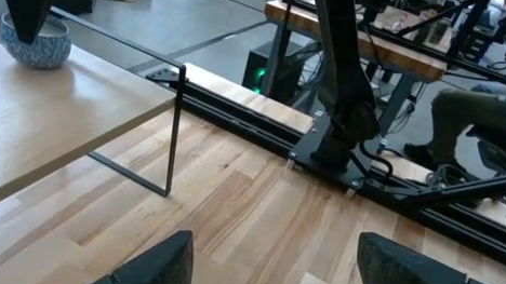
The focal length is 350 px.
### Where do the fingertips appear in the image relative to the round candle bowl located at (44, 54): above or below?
Below.

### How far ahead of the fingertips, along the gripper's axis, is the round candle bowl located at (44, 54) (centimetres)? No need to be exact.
27cm.

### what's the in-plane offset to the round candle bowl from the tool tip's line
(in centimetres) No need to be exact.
Left: 21cm, then up: 7cm.

